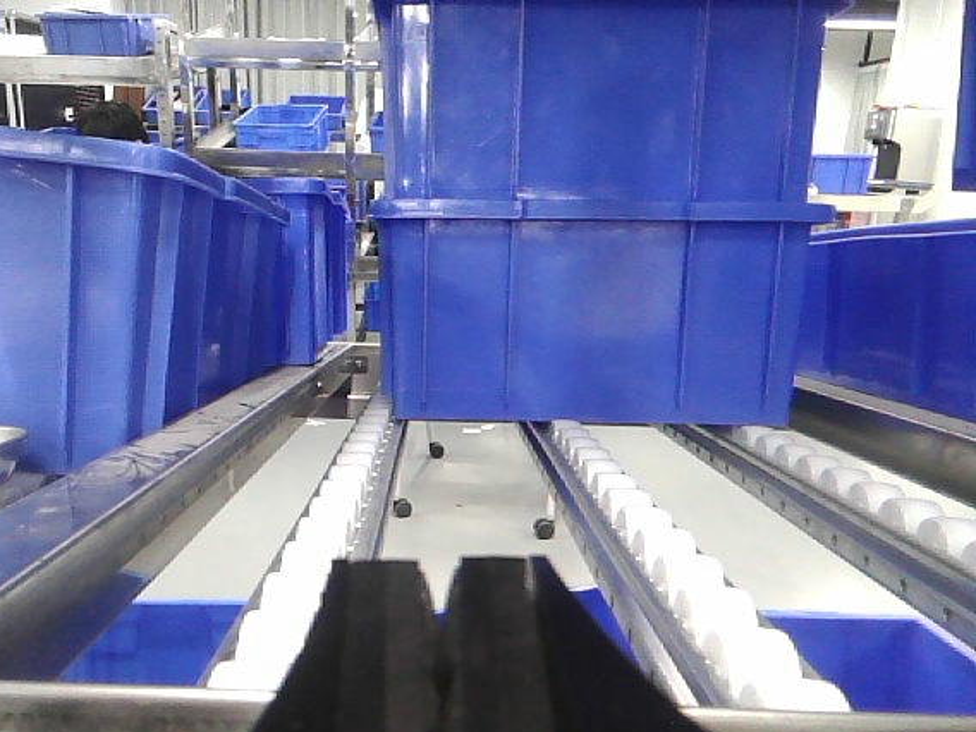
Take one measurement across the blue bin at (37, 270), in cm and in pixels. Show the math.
Actual size: about 14.5 cm
Opposite edges: (20, 425), (52, 135)
Size in pixels = sqrt((52 - 20)^2 + (425 - 135)^2) = 292 px
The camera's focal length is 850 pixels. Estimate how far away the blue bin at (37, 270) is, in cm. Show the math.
Distance = focal length * actual size / size in pixels = 850 * 14.5 / 292 = 42.2 cm
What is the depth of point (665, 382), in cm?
65.6
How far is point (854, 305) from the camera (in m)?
0.847
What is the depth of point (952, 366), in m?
0.649
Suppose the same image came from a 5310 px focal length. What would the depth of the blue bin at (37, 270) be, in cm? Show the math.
Distance = focal length * actual size / size in pixels = 5310 * 14.5 / 292 = 263.7 cm
